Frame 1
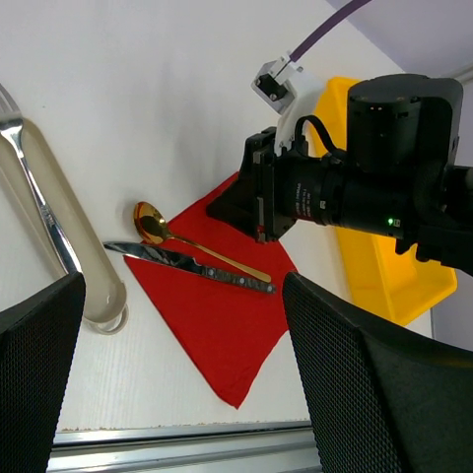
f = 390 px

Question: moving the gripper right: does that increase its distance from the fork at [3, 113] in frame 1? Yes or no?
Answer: yes

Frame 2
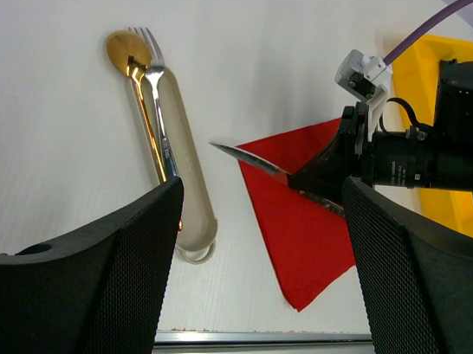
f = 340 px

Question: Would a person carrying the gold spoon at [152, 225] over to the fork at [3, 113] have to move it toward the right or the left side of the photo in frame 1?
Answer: left

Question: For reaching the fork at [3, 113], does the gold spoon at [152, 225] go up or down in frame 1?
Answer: up

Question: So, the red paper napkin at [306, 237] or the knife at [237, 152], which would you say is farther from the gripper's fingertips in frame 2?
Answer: the red paper napkin

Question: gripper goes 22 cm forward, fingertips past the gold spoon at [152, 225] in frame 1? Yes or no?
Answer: yes

